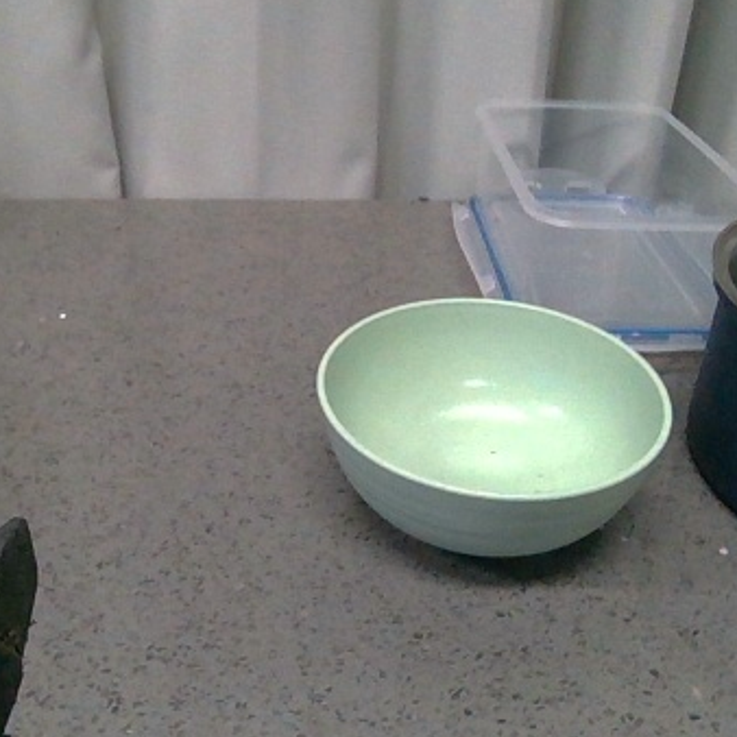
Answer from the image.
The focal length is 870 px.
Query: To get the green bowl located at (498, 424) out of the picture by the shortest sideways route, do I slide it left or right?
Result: right
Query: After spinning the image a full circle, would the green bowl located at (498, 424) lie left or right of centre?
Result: right
